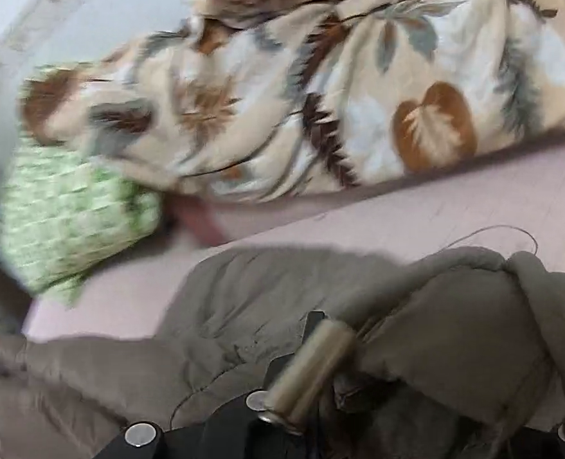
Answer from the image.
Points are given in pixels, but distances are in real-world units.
**how far apart point <341, 245> and point <372, 210>**
Approx. 2.7 in

**Is point <372, 210> nearer to the camera than point <526, 226>, or the other way round?**
Point <526, 226>

**Say the depth of point <435, 342>.**
Approx. 2.8 in

**quick q: point <476, 241> under 9 in from the cam?**
No

**Where along the depth axis is point <404, 174>, counting from the camera?**
Approx. 19.8 in

